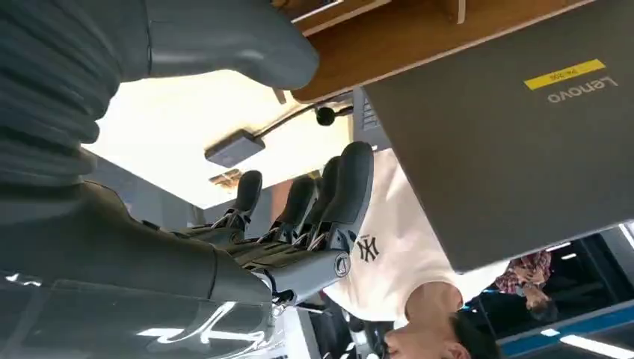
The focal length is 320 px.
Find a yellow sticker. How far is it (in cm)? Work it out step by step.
Location: (564, 74)
Opposite edges: (526, 85), (602, 62)
Apparent size = sqrt((602 - 526)^2 + (85 - 62)^2) = 79 px
True size: about 7.6 cm
Depth = focal length * true size / apparent size = 320 * 7.6 / 79 = 30.8 cm
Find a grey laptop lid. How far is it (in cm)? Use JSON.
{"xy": [515, 142], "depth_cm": 28.7}
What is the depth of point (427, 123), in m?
0.31
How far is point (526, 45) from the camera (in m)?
0.34
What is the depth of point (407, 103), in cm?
32.9
